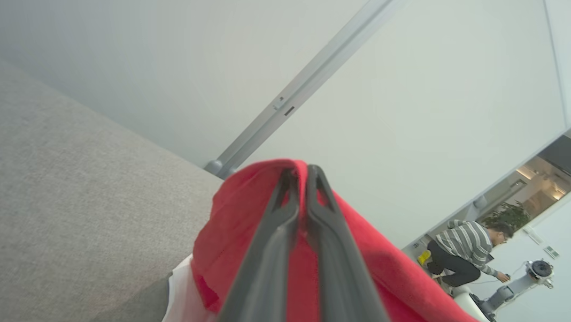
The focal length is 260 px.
Checking: how far is the point at (485, 36) from my camera right now? Give it in centimetres.
71.9 centimeters
Which has the larger distance to the camera, the point at (396, 225) or the point at (21, 31)?
The point at (396, 225)
Tell me how far it is between the point at (37, 233) and the point at (355, 154). Give it in centimetres.
78.9 centimeters
